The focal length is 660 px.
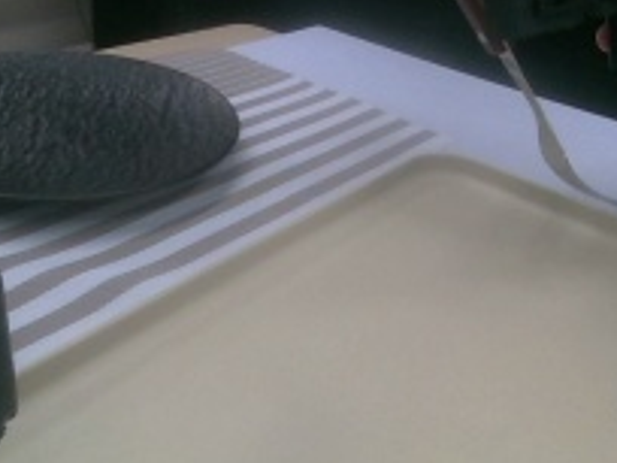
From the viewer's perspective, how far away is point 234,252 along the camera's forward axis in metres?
0.298

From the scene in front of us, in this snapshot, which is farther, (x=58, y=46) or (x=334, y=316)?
(x=58, y=46)

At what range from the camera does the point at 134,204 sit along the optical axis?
0.344m

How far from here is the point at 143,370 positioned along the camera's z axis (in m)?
0.241

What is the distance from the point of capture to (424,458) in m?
0.230

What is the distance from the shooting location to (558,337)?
0.300 meters

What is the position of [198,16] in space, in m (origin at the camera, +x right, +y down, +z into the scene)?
(-0.265, -0.510, 1.557)

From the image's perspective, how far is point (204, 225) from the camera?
0.338 metres

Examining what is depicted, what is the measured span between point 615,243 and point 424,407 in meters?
0.189

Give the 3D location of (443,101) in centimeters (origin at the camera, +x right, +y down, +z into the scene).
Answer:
(10.8, -10.5, 54.7)

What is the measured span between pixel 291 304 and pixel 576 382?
0.398ft

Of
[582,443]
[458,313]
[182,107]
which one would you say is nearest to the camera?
[582,443]

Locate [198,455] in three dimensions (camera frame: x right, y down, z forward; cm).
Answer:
(-3.7, 7.5, 21.4)

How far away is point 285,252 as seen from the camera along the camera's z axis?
1.054ft

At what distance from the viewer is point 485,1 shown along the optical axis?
0.962 ft

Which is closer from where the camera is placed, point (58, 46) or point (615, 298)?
point (615, 298)

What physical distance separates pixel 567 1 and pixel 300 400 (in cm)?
20.1

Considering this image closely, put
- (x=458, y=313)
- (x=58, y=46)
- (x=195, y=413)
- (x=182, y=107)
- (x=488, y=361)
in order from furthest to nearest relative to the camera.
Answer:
(x=58, y=46)
(x=182, y=107)
(x=458, y=313)
(x=488, y=361)
(x=195, y=413)

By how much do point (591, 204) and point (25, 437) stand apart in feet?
1.075

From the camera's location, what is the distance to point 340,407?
243 mm

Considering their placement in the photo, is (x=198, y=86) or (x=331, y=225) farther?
(x=198, y=86)

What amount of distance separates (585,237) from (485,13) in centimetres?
15.1

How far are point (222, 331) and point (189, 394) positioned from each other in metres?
0.038
